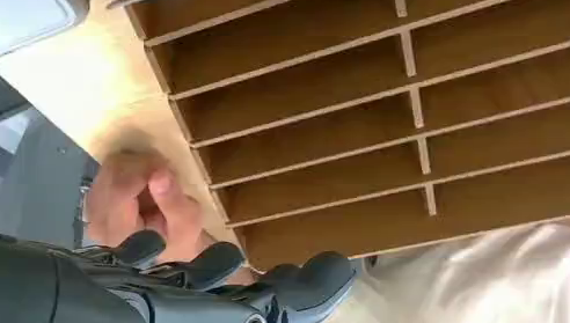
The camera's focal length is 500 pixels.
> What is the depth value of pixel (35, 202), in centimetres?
128.7cm
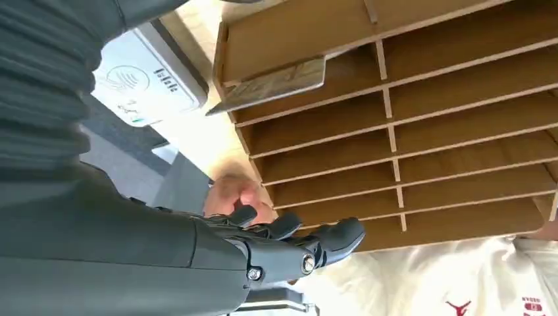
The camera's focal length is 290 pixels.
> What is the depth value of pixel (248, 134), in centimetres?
20.9cm
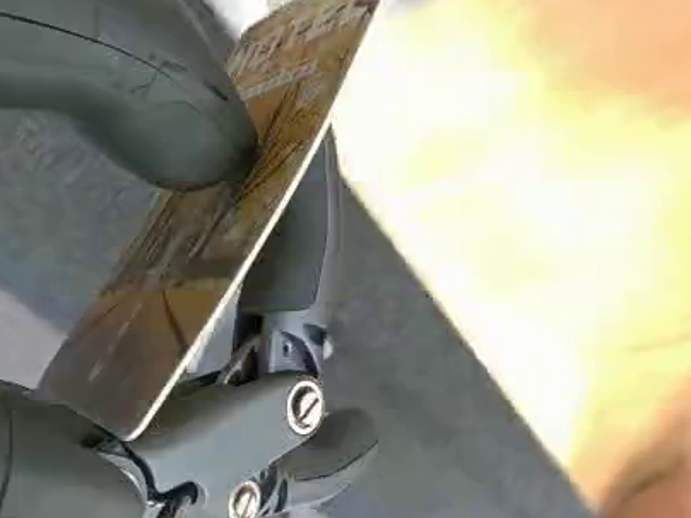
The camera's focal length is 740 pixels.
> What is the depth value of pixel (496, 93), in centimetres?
27.4cm
